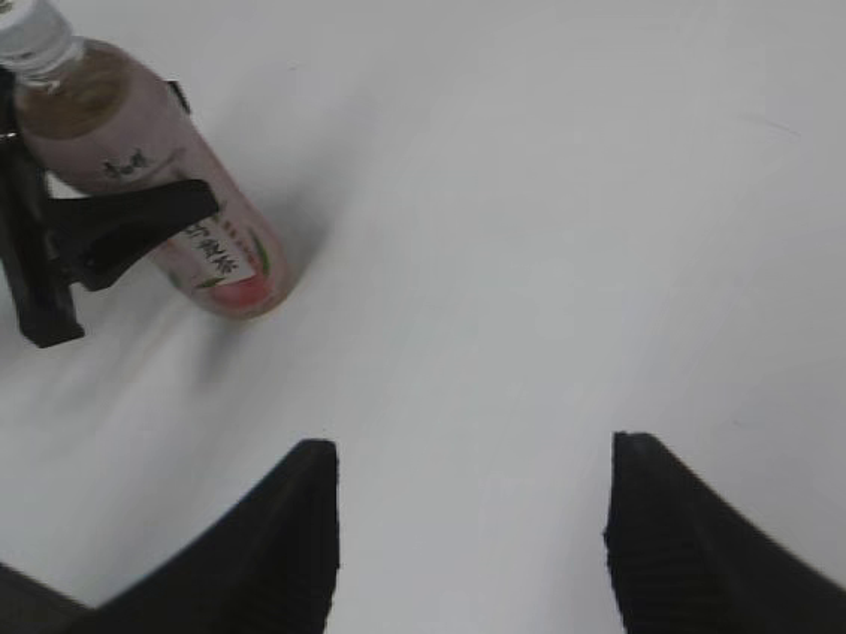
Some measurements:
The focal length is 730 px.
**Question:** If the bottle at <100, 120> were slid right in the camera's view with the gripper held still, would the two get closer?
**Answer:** yes

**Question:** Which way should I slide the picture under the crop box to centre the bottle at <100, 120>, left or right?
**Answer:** right

